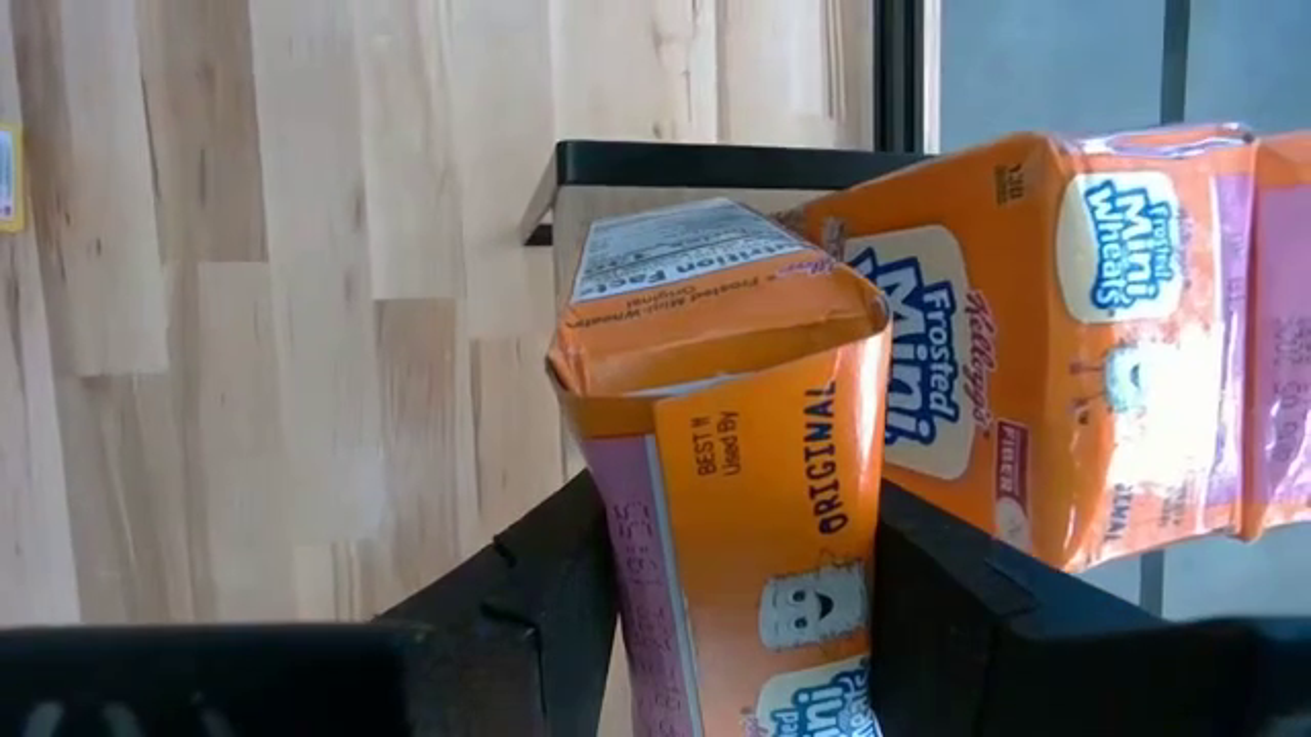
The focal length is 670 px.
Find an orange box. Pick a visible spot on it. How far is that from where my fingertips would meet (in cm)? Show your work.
Where the fingertips would meet: pixel (733, 482), depth ≈ 10.9 cm
Orange box: pixel (717, 361), depth ≈ 7.2 cm
Ahead = object depth - fingertip depth = 7.2 - 10.9 = -3.7 cm
Right of the fingertips ≈ -0.5 cm
Down from the fingertips ≈ -1.9 cm
Distance = √(ahead² + right² + down²) = √((-3.7)² + (-0.5)² + (-1.9)²) = 4.2 cm
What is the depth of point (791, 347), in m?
0.072
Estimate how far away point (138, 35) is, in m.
0.287
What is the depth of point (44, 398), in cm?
28.9
